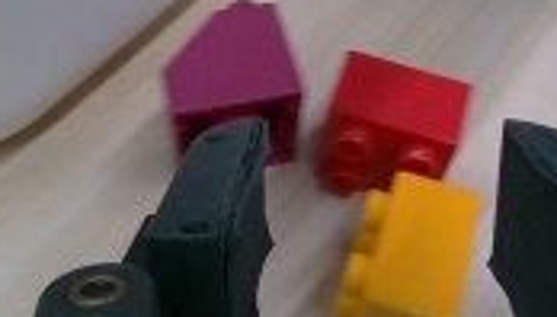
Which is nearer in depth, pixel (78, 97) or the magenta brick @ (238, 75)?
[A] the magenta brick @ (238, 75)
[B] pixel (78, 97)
A
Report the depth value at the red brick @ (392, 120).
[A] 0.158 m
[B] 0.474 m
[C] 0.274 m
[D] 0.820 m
A
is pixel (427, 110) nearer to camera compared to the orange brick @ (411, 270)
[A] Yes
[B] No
B
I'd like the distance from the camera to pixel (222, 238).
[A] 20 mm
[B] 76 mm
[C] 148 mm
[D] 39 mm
B
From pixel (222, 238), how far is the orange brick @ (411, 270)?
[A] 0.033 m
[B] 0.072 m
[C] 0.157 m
B
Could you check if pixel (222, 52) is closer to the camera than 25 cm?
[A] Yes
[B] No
A
